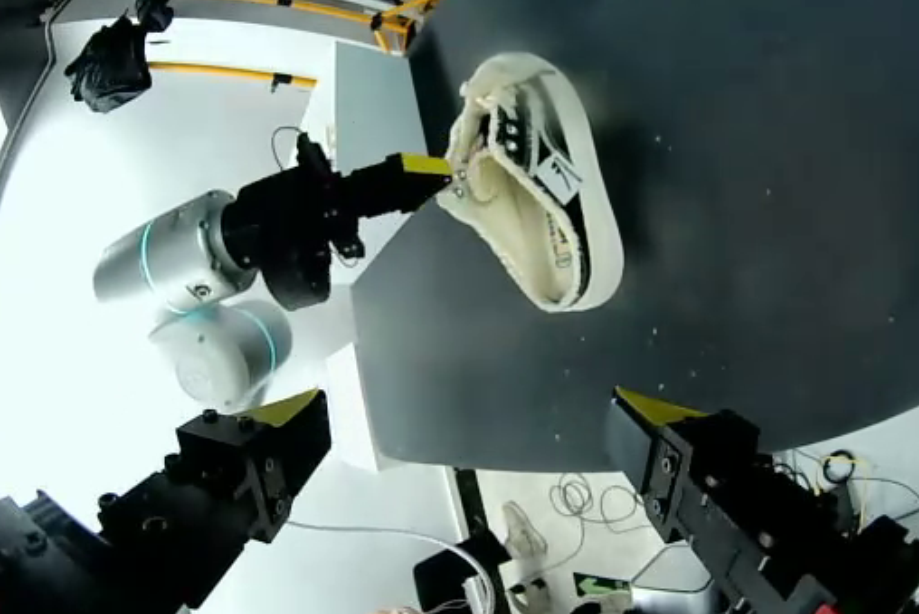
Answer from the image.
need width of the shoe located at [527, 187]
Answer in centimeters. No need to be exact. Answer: 13 centimeters.
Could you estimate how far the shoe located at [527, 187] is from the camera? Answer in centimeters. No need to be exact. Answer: 26 centimeters.
